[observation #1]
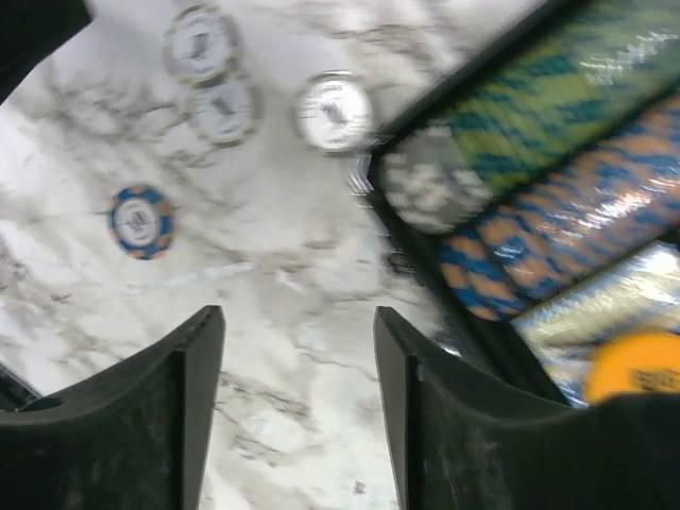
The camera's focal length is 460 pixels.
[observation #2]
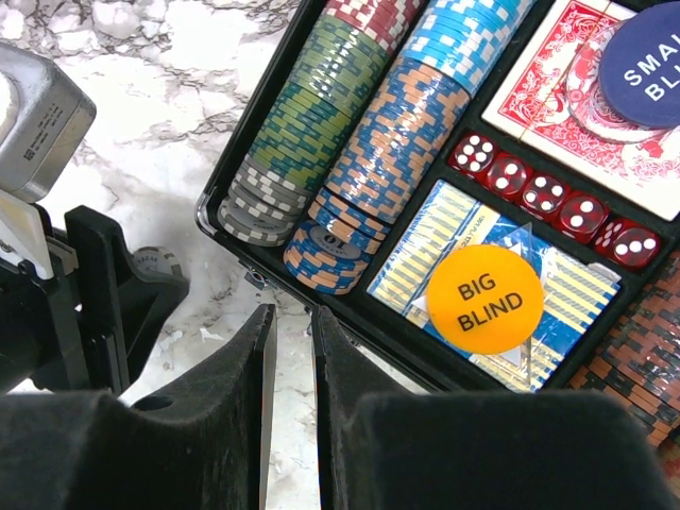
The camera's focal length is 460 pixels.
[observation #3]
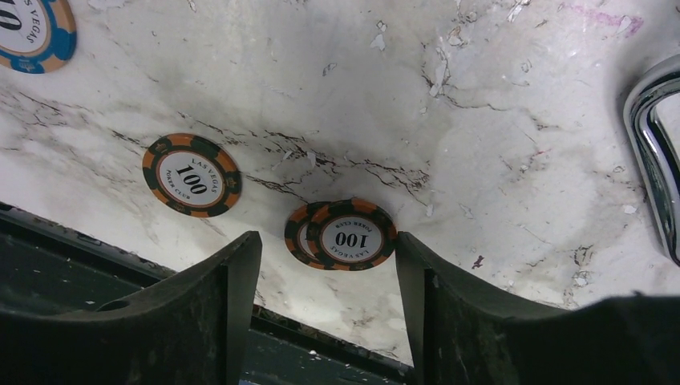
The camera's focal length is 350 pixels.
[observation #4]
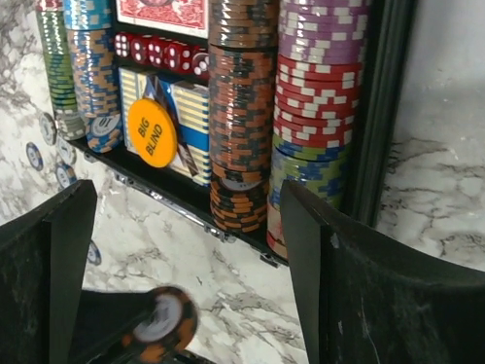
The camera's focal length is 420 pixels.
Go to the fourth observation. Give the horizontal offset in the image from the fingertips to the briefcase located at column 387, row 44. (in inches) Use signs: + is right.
3.0
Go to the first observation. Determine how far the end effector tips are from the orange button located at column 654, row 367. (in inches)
5.5
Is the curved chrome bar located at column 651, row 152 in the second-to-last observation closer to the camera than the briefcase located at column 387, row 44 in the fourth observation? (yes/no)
Yes.
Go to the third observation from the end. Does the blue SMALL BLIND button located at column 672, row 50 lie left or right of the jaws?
right
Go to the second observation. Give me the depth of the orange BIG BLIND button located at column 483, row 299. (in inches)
7.9
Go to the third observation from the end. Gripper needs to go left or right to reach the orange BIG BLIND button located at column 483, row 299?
right
